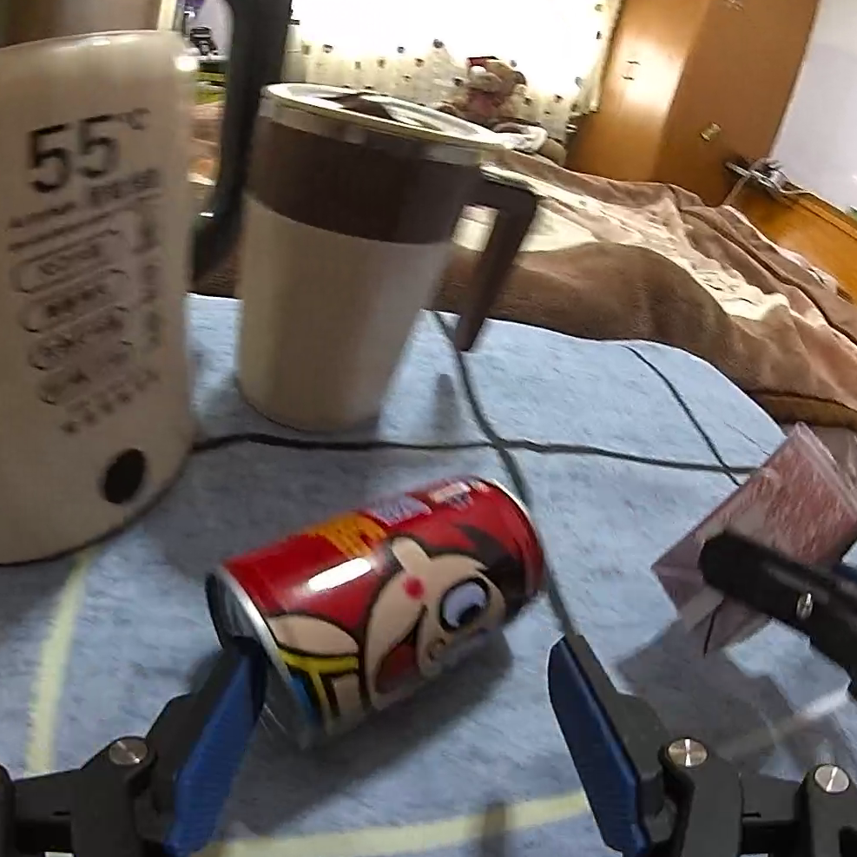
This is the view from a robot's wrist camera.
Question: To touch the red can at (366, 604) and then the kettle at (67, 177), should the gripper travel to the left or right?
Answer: Left

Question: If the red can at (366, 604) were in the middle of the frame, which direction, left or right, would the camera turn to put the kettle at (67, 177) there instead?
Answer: Left

